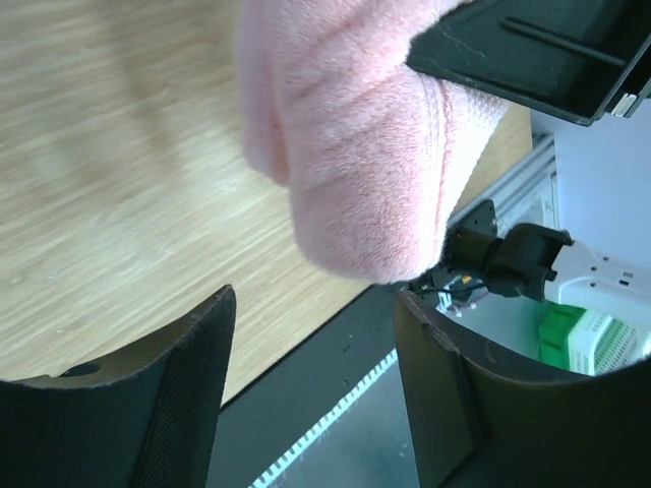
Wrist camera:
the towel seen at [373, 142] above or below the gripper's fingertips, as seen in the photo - above
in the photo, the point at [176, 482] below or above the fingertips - below
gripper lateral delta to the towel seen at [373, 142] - right: 0.9 in
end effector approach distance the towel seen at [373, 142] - 2.1 in
